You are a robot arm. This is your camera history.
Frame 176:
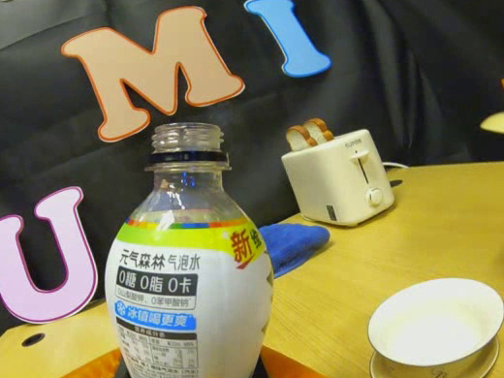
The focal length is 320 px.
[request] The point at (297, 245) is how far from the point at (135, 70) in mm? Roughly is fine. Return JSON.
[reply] {"estimate_mm": 578}
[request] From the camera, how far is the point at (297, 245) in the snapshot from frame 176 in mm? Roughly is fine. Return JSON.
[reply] {"estimate_mm": 473}
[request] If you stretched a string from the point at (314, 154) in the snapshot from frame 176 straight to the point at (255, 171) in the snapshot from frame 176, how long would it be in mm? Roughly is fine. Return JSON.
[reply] {"estimate_mm": 232}
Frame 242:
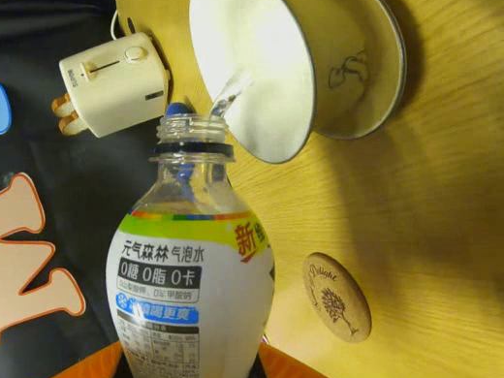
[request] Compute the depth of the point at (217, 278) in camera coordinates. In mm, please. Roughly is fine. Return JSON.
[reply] {"estimate_mm": 82}
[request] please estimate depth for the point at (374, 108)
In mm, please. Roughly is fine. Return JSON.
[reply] {"estimate_mm": 106}
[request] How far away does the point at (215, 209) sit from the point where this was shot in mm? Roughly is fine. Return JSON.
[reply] {"estimate_mm": 95}
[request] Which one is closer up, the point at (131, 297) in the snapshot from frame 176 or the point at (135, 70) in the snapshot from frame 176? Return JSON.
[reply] {"estimate": "point at (131, 297) in the snapshot from frame 176"}
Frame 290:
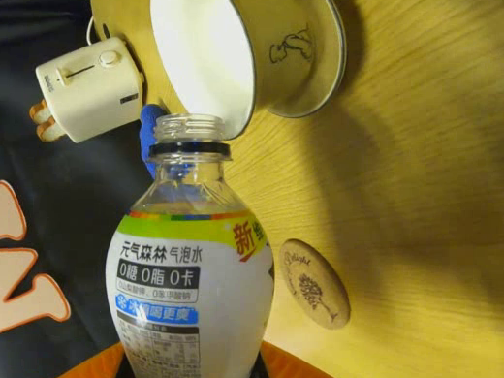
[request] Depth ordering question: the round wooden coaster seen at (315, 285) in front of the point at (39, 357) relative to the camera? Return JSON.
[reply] {"estimate": true}
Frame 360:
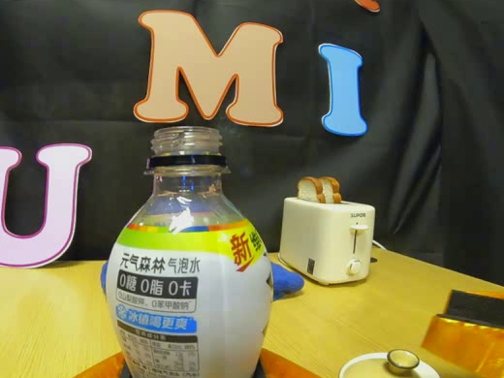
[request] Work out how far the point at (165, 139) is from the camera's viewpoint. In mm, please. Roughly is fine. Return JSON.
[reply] {"estimate_mm": 102}
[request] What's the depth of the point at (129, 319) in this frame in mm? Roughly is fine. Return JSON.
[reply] {"estimate_mm": 84}
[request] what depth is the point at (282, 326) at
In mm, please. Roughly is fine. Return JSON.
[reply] {"estimate_mm": 382}
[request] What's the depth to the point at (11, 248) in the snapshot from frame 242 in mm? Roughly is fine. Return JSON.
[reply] {"estimate_mm": 539}
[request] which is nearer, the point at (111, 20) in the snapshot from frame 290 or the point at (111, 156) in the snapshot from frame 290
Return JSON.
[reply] {"estimate": "point at (111, 20) in the snapshot from frame 290"}
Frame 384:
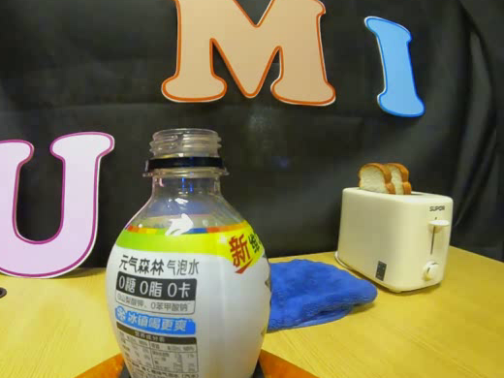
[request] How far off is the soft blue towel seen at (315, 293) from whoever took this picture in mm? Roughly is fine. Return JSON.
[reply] {"estimate_mm": 399}
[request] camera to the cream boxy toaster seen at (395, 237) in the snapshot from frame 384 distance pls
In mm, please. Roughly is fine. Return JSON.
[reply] {"estimate_mm": 442}
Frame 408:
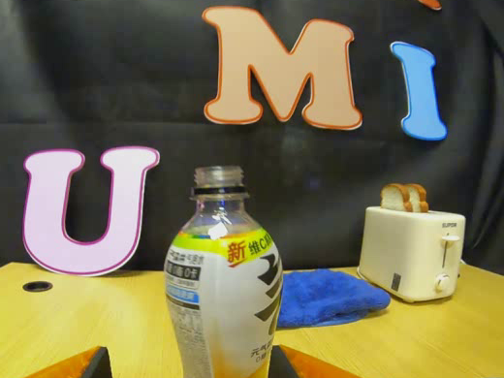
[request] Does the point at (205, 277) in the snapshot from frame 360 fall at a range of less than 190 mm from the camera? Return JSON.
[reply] {"estimate": true}
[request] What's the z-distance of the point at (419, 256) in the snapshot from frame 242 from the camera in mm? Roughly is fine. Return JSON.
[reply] {"estimate_mm": 134}
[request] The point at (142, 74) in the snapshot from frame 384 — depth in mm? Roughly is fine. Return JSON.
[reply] {"estimate_mm": 543}
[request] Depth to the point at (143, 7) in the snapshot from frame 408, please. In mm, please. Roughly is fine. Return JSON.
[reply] {"estimate_mm": 604}
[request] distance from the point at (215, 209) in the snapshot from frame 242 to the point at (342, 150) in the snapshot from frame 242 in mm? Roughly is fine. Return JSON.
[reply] {"estimate_mm": 98}
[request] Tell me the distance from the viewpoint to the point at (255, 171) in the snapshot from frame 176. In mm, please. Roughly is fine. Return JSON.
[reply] {"estimate_mm": 753}
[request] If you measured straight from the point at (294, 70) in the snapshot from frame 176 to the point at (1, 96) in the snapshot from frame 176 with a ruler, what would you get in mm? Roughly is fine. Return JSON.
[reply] {"estimate_mm": 739}
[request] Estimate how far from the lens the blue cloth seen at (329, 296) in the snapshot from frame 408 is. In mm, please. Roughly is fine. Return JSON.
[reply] {"estimate_mm": 445}
